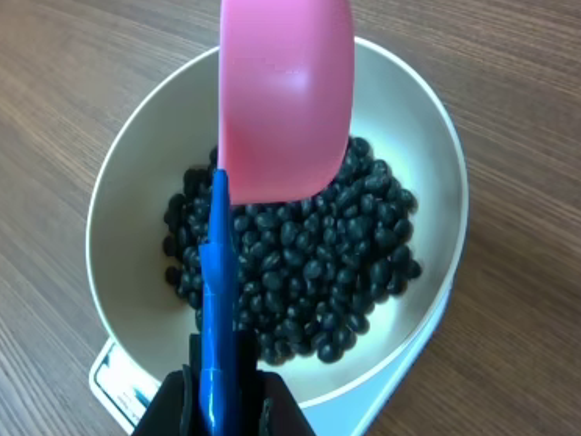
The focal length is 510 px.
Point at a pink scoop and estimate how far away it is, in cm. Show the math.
Position in the image: (286, 30)
Endpoints: (221, 77), (354, 79)
Apparent span = sqrt((354 - 221)^2 + (79 - 77)^2) = 133 px
Actual span ≈ 3.8 cm
Depth = focal length * actual span / apparent span = 510 * 3.8 / 133 = 14.6 cm
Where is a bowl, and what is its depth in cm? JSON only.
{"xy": [164, 141], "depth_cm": 26.9}
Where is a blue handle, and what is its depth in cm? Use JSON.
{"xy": [217, 386], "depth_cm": 7.8}
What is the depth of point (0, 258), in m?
0.414
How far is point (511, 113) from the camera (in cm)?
27.8
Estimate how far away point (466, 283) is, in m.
0.261
